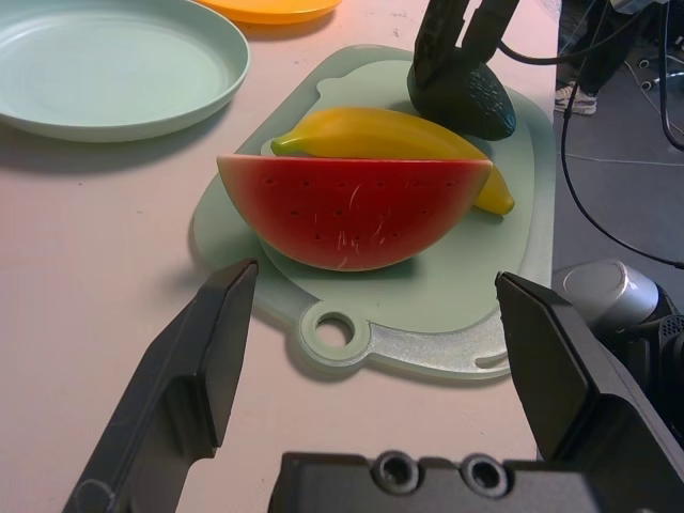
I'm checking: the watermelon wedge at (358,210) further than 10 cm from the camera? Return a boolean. true
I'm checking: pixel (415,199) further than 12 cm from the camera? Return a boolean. true
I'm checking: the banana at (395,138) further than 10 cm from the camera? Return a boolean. true
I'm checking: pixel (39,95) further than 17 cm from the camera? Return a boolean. true
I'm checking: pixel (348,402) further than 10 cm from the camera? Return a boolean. true
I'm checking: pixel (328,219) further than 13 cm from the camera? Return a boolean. true
